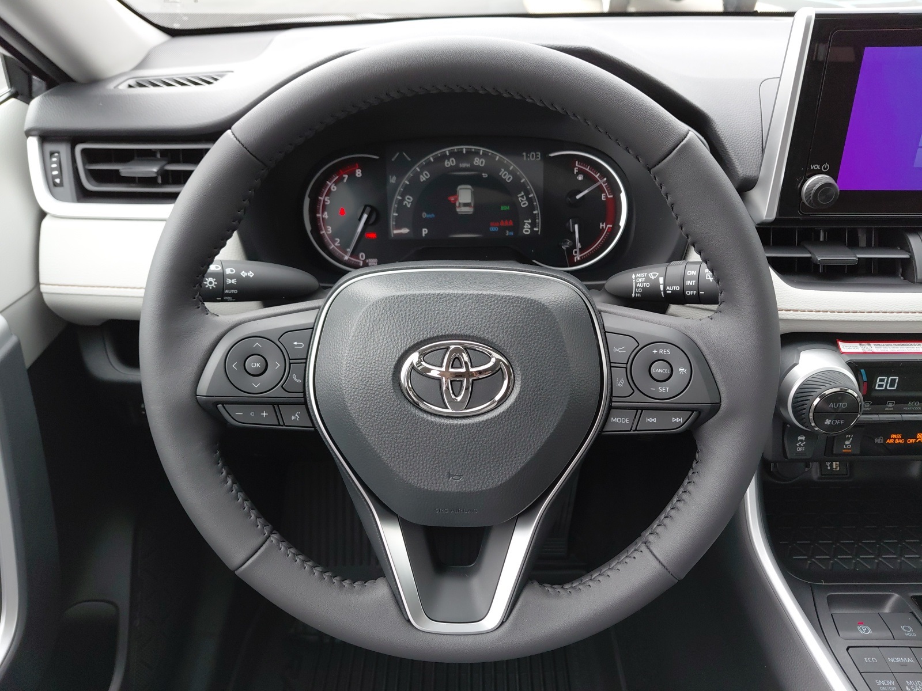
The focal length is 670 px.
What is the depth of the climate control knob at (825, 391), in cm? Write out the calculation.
Opposite edges: (820, 348), (820, 433)
Real size ≈ 6.6 cm
Size in pixels = 433 − 348 = 85 px
Distance = focal length × real size ÷ size in pixels = 670 × 6.6 ÷ 85 = 52.0 cm
